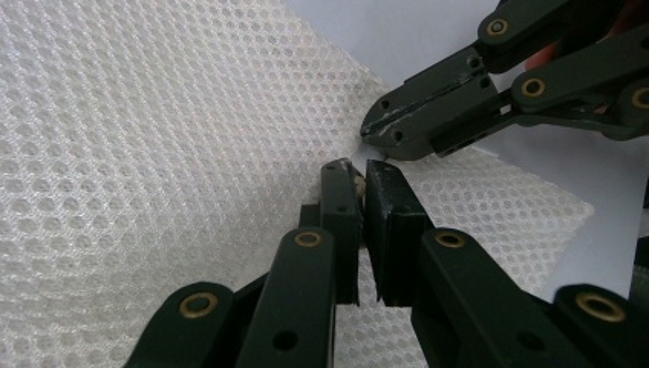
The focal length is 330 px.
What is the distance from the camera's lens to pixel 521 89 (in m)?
0.091

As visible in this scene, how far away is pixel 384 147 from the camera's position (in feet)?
0.363

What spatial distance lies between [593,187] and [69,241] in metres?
0.213

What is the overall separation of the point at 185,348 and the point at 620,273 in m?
0.198

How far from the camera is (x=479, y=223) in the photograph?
0.131 meters

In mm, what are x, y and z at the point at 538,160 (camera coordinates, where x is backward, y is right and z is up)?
(-154, 100, 11)

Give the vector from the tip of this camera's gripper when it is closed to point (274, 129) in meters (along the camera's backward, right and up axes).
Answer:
(-0.002, -0.027, 0.021)

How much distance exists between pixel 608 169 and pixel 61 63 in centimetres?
23.4

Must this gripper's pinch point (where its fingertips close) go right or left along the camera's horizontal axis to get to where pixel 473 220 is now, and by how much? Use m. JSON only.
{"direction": "right", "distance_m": 0.049}

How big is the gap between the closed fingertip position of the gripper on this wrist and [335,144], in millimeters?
20

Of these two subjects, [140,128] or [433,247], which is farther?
[140,128]

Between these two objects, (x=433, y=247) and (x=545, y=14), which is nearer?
(x=433, y=247)

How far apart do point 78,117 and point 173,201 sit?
0.037 m

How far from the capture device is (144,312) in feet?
0.306

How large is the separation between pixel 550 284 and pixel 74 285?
0.175m

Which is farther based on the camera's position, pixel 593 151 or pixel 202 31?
pixel 593 151

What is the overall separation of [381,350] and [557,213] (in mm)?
90

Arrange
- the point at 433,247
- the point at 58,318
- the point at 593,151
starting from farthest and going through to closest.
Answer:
the point at 593,151
the point at 58,318
the point at 433,247

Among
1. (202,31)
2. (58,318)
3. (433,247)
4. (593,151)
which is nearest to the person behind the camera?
(433,247)

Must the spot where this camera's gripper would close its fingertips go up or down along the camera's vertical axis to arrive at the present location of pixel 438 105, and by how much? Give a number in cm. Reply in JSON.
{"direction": "up", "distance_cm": 2.5}

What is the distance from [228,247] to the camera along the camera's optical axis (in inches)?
4.11

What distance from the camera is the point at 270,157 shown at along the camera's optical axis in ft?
0.366

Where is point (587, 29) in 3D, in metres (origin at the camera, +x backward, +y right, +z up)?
(-0.105, 0.083, 0.049)

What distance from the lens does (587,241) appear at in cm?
15.4

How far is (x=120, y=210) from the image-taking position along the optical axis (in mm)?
94

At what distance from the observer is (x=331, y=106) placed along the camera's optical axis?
121mm

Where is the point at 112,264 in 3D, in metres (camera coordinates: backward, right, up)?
(-0.092, -0.059, -0.022)
